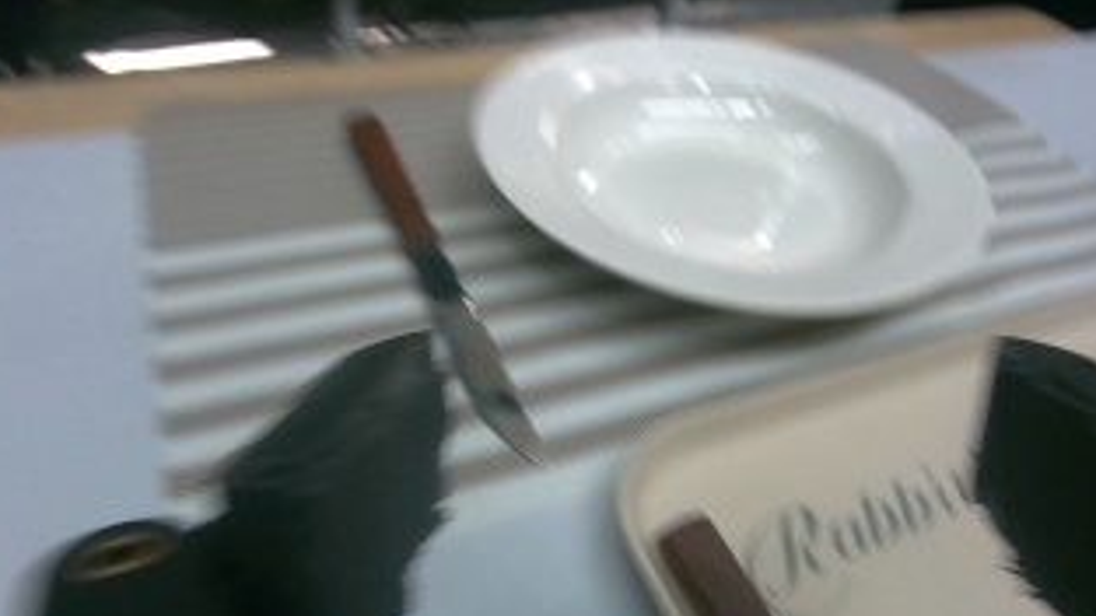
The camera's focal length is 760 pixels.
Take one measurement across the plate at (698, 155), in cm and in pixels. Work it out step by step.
True span ~ 20.6 cm
Edges: (475, 121), (986, 224)
Apparent span = sqrt((986 - 475)**2 + (224 - 121)**2) = 521 px
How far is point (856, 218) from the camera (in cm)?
33.2
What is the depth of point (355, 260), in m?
0.285
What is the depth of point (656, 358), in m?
0.269
